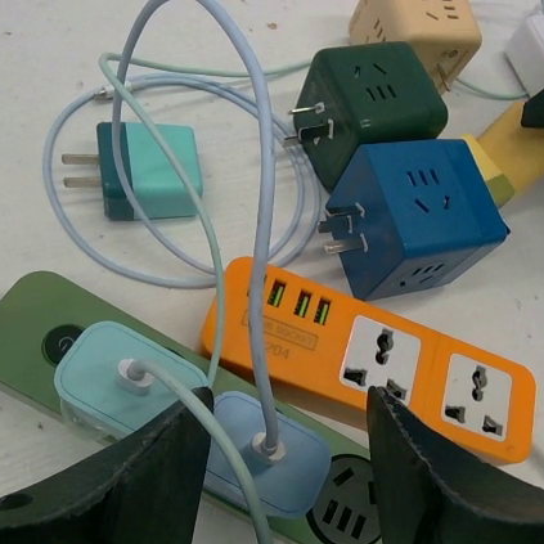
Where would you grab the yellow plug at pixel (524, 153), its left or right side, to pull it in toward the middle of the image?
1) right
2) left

2) left

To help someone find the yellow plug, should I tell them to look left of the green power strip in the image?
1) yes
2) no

2) no

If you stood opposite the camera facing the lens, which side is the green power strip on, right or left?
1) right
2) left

1) right

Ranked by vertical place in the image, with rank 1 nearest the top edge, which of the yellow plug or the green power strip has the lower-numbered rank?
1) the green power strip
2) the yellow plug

2) the yellow plug

